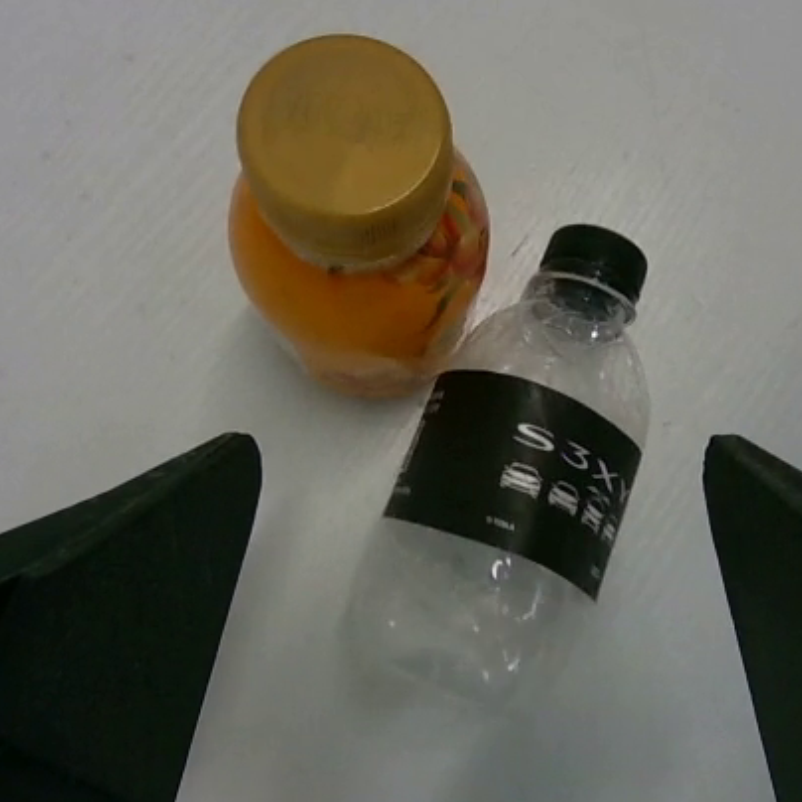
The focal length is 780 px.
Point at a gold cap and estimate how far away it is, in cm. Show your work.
Location: (342, 124)
Endpoints: (345, 36), (345, 263)
Span in the image = 263 − 36 = 227 px
Physical span ≈ 4.0 cm
Distance = focal length × physical span / span in the image = 780 × 4.0 / 227 = 13.7 cm
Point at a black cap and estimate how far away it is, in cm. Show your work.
Location: (594, 253)
Endpoints: (550, 241), (644, 274)
Span in the image = √((644 − 550)² + (274 − 241)²) = 100 px
Physical span ≈ 2.9 cm
Distance = focal length × physical span / span in the image = 780 × 2.9 / 100 = 22.6 cm
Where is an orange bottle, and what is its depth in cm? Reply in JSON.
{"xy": [356, 203], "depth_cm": 13.4}
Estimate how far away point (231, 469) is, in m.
0.138
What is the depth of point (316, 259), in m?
0.149
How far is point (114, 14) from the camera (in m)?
0.256
